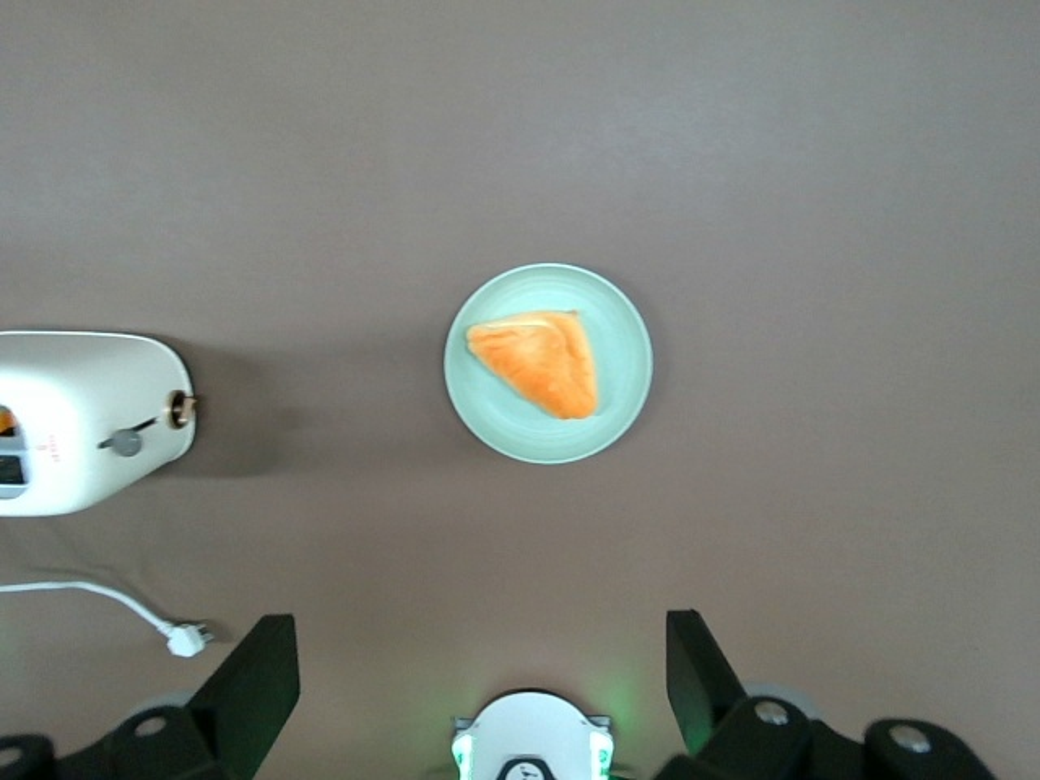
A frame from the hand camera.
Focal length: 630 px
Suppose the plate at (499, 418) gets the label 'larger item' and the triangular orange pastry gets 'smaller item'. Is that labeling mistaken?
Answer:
No
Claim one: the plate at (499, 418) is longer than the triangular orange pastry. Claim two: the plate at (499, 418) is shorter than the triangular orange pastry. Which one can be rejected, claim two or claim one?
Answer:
Claim two
